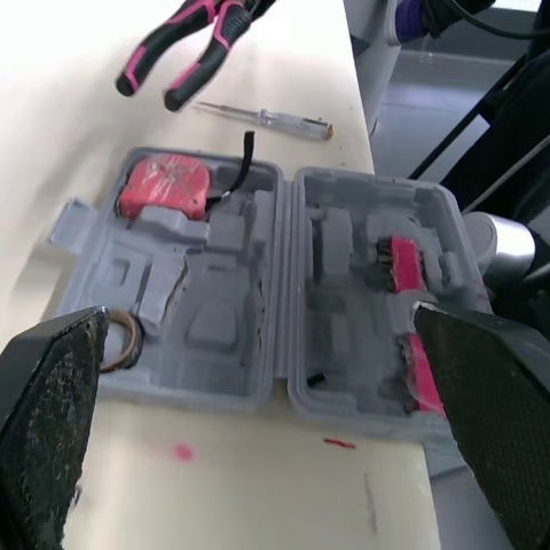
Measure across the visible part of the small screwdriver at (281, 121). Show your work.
Actual size ≈ 12.9 cm
Edges: (198, 104), (332, 133)
Size in the image = √((332 − 198)² + (133 − 104)²) = 137 px
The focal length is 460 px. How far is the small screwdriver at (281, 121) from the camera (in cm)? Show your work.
Distance from the camera = focal length × actual size / size in the image = 460 × 12.9 / 137 = 43.3 cm
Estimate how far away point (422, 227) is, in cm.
31.3
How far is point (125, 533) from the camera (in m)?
0.197
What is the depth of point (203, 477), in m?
0.213
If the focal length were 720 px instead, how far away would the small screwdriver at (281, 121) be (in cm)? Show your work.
Distance from the camera = focal length × actual size / size in the image = 720 × 12.9 / 137 = 67.8 cm
